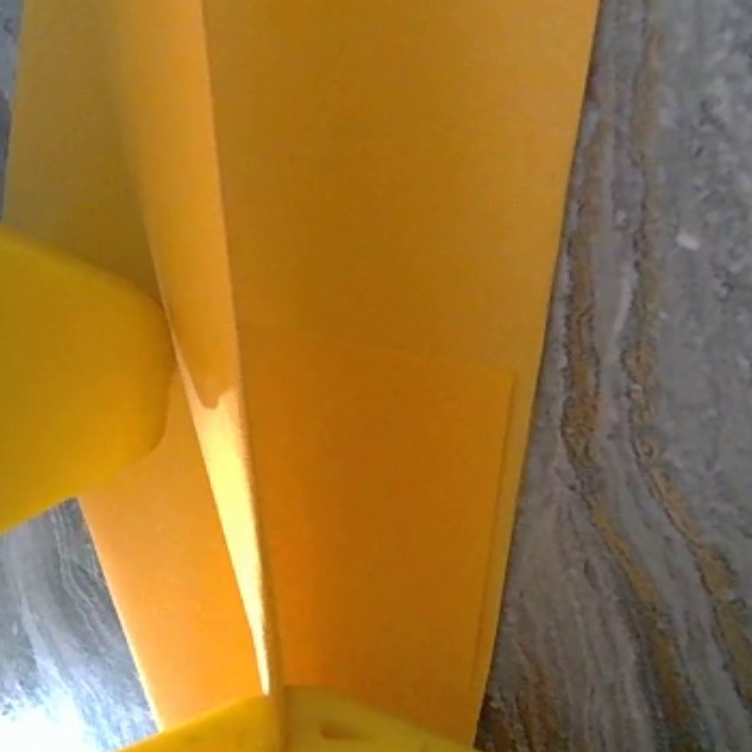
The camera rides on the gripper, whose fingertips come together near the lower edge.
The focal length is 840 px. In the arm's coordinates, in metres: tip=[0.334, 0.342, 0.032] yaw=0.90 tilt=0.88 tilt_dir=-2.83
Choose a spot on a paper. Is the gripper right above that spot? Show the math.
Paper: at (379, 286)
Where the gripper would land: (362, 702)
Error right in the picture ≈ 0.008 m
Error up in the picture ≈ 0.050 m
Picture right, in the arm's axes = (cos(yaw), sin(yaw)) = (cos(0.90), sin(0.90)) = (0.622, 0.783)
Picture up, in the arm's axes = (-sin(yaw), cos(yaw)) = (-0.783, 0.622)
Move = error right × picture right + error up × picture up = 0.008 × (0.622, 0.783) + 0.050 × (-0.783, 0.622) = (-0.034, 0.037) m
Goal = tip + move = (0.334, 0.342) + (-0.034, 0.037) = (0.300, 0.379) m
Distance to move = √((-0.034)² + 0.037²) = 0.050 m
Lined up (within 0.02 m)? 0.050 ≥ 0.02, so no
